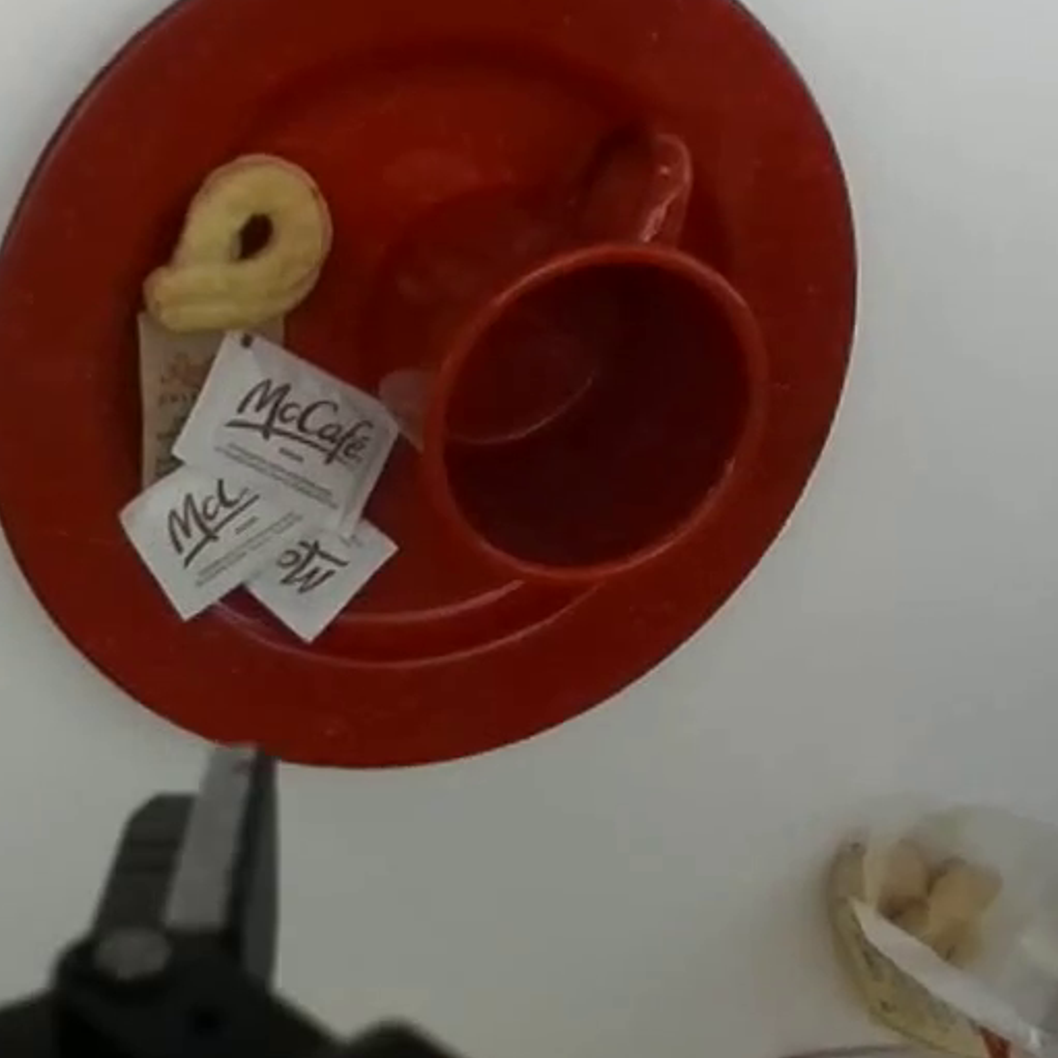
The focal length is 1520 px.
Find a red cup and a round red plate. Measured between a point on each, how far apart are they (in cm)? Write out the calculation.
Red cup: pixel (719, 423), depth ≈ 40.7 cm
Round red plate: pixel (400, 715), depth ≈ 50.9 cm
Gap across the image ≈ 11.9 cm
Depth gap = 50.9 − 40.7 = 10.2 cm
Total distance = √(gap across the image² + depth gap²) = √(11.9² + 10.2²) = 15.7 cm
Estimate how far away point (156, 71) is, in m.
0.388
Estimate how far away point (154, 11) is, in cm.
39.0
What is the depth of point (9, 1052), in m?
0.112
